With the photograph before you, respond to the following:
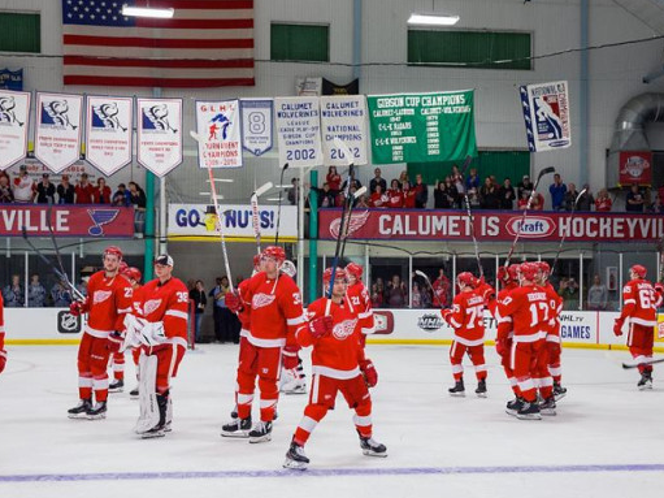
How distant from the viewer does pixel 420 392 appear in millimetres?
13694

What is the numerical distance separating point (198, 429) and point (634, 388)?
709 centimetres

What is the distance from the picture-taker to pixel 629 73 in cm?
2940

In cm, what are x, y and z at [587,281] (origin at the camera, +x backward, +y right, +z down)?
(-2600, 664, 84)

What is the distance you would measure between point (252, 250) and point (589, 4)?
12213mm

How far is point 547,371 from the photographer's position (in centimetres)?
1134

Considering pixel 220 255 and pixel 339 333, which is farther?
pixel 220 255

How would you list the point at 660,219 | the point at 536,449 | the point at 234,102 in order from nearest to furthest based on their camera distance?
the point at 536,449 < the point at 234,102 < the point at 660,219

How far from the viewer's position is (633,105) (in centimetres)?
2879

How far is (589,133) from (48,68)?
15.2 meters

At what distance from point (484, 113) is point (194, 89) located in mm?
8227

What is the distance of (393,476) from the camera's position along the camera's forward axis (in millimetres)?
7623

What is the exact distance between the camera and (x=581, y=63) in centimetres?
2923

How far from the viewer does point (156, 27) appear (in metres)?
26.8

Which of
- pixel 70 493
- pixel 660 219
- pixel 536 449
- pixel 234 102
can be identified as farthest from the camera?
pixel 660 219

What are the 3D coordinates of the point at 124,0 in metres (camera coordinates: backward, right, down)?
(-26.74, -5.47, -6.54)

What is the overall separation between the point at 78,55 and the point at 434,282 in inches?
437

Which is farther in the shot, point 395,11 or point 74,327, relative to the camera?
point 395,11

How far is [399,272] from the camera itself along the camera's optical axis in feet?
85.7

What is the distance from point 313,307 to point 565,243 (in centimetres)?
1879

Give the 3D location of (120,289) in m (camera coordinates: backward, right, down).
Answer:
(-10.89, -2.26, 0.43)

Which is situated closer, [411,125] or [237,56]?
[411,125]

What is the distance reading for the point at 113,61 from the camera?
2685 centimetres
